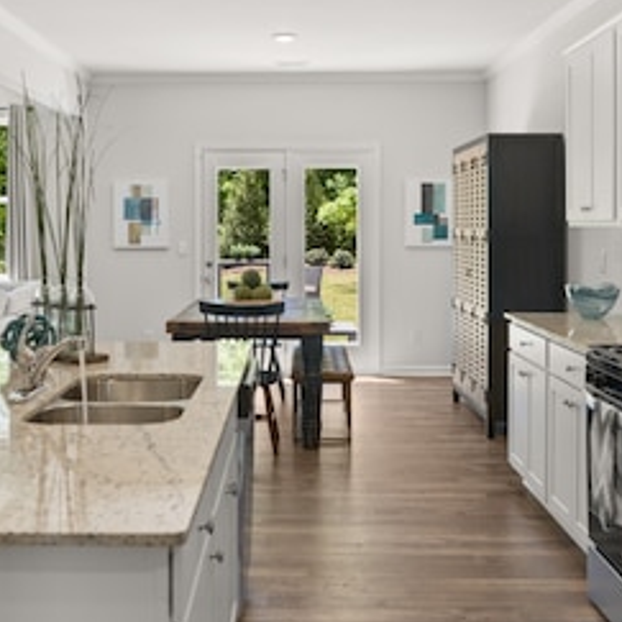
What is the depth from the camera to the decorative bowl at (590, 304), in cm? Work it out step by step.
Edge pixels: (566, 297), (618, 297)
Actual size across the line of sight ≈ 24.3 cm
Size in pixels = 618 - 566 = 52 px
Focal length ≈ 980 px
Depth = focal length × actual size / size in pixels = 980 × 24.3 / 52 = 458.0 cm
